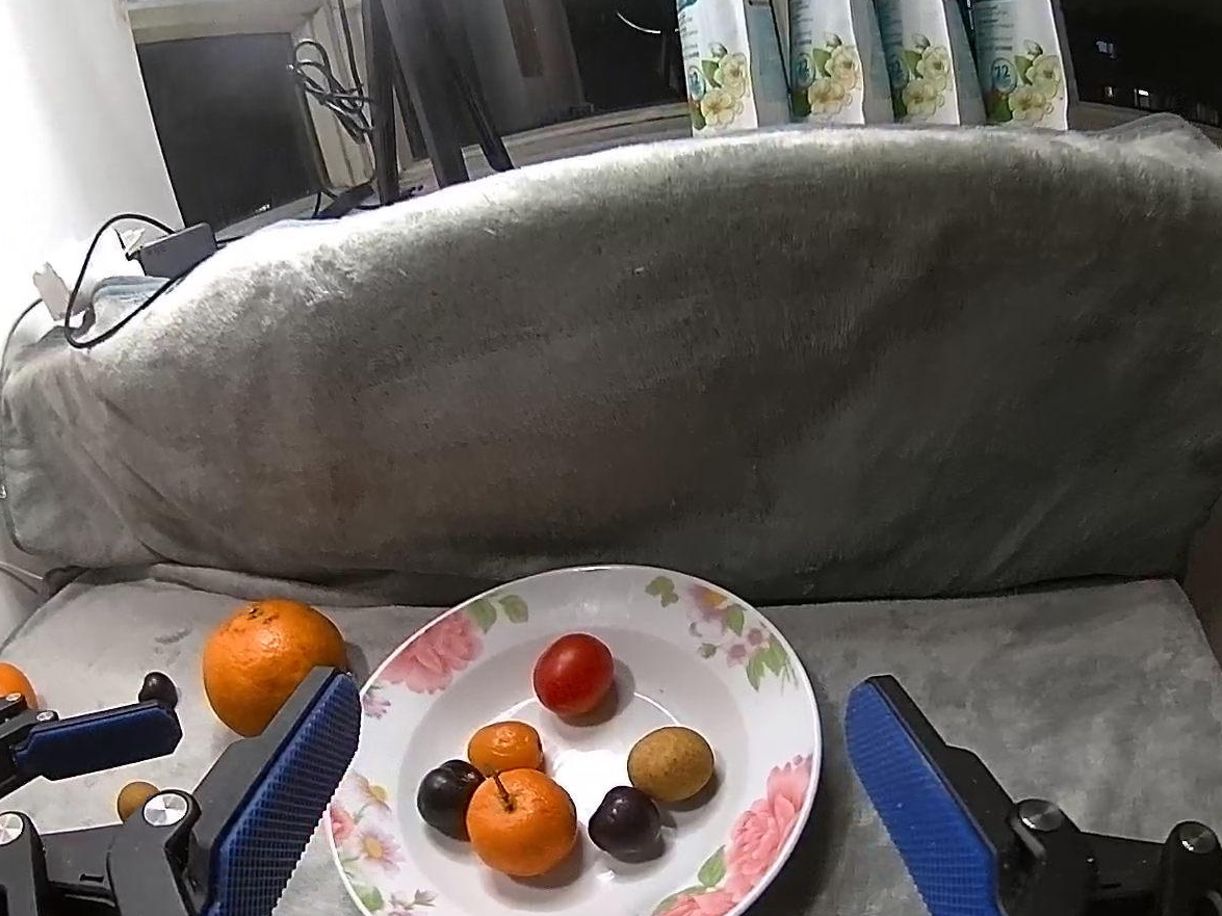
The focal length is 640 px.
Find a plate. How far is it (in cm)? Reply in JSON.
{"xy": [695, 654], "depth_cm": 24.4}
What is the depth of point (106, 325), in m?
0.299
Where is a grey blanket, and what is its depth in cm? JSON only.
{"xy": [770, 363], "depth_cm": 21.9}
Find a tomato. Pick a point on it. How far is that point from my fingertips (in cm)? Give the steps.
Where the fingertips would meet: pixel (603, 677), depth ≈ 12.9 cm
Tomato: pixel (573, 673), depth ≈ 23.8 cm
Ahead = object depth - fingertip depth = 23.8 - 12.9 = 10.9 cm
Right of the fingertips ≈ -1.0 cm
Down from the fingertips ≈ 2.9 cm
Total distance = sqrt(ahead^2 + right^2 + down^2) = sqrt(10.9^2 + (-1.0)^2 + 2.9^2) = 11.3 cm
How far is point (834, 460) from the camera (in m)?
0.235
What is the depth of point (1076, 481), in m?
0.206
